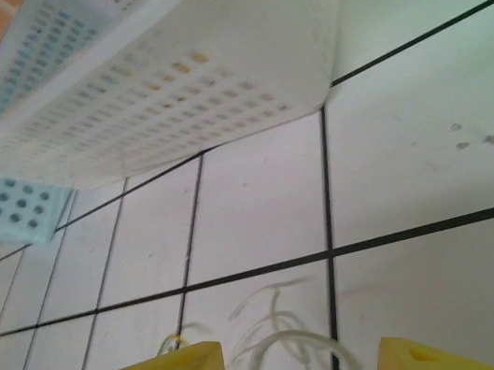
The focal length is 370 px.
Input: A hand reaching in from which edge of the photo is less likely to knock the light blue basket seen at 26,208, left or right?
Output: right
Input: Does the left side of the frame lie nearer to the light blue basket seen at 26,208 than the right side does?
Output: yes
